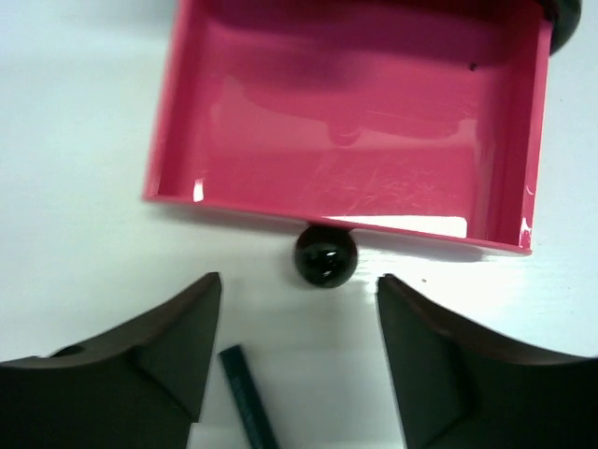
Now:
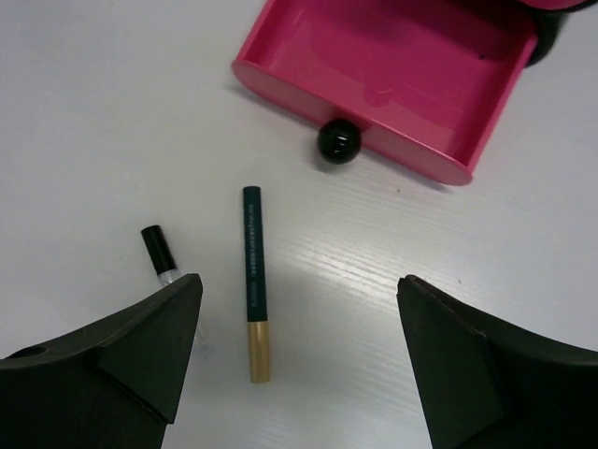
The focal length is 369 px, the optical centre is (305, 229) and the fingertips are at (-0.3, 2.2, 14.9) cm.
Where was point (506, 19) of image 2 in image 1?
[489, 6]
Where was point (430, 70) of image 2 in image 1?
[411, 106]
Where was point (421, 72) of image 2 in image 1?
[400, 113]
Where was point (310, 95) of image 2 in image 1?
[267, 215]
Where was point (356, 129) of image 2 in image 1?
[343, 231]
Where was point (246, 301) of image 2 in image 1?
out of view
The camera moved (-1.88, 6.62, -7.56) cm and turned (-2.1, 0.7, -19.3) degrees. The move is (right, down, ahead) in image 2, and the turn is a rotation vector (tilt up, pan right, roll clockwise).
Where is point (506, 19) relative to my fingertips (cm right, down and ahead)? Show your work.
Same point in image 1: (489, 6)
Lens distortion: small
With the camera's turn undone = (489, 6) rotated by (2.1, -0.7, 19.3) degrees = (553, 63)
Parallax in x = 553 - 506 = 47 px
Pixels from centre = 553 - 305 = 248 px
Depth = (focal length × move right - pixels from centre × move ahead) / parallax = (369 × (-1.88) - 248 × (-7.56)) / 47 = (-693.72 - (-1874.88)) / 47 = 1181.16 / 47 = 25.1 cm
Right of the camera ≈ 13.9 cm
Down from the camera ≈ -14.5 cm
From the fingertips = (right, down, depth) - fingertips = (13.9, -14.5, 25.1) - (-0.3, 2.2, 14.9) = (14.2, -16.7, 10.2) cm
If I closed now, would that point be between the fingertips? no
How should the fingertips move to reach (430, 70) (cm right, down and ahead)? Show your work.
Same point in image 1: (411, 106)
Lens distortion: small
With the camera's turn undone = (411, 106) rotated by (2.1, -0.7, 19.3) degrees = (444, 133)
Parallax in y = 133 - 70 = 63 px
Pixels from centre = 133 - 229 = -96 px
Depth = (focal length × move down - pixels from centre × move ahead) / parallax = (369 × 6.62 - (-96) × (-7.56)) / 63 = (2442.78 - 725.76) / 63 = 1717.02 / 63 = 27.3 cm
Right of the camera = (x - centre x) × depth / focal length = (430 - 305) × 27.3 / 369 = 9.2 cm
Down from the camera = (y - centre y) × depth / focal length = (70 - 229) × 27.3 / 369 = -11.8 cm
From the fingertips = (right, down, depth) - fingertips = (9.2, -11.8, 27.3) - (-0.3, 2.2, 14.9) = (9.5, -14.0, 12.4) cm
If I closed now, would that point be between the fingertips? no
